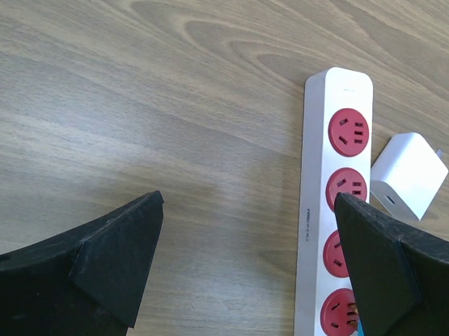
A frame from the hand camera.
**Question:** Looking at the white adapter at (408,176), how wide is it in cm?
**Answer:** Approximately 5.7 centimetres.

